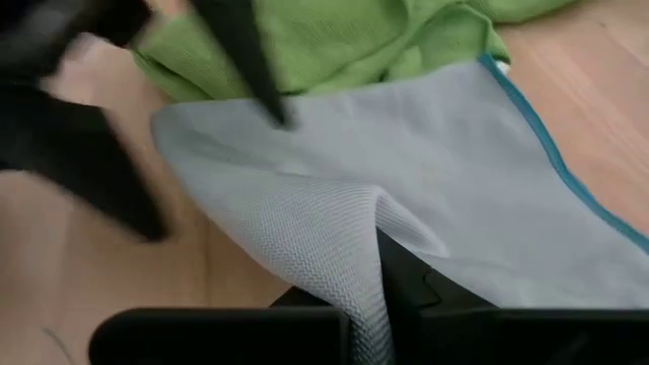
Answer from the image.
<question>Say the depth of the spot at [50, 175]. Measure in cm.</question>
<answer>The depth is 10.3cm.</answer>
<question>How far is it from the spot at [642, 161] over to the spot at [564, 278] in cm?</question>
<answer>Roughly 9.9cm.</answer>
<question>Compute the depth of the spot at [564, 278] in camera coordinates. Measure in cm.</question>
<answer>It's about 14.8cm away.</answer>
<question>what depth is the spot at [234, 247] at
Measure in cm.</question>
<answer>The camera is 15.6cm from the spot at [234, 247].</answer>
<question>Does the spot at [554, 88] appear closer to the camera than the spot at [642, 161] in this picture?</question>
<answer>No</answer>
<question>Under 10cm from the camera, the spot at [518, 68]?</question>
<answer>No</answer>
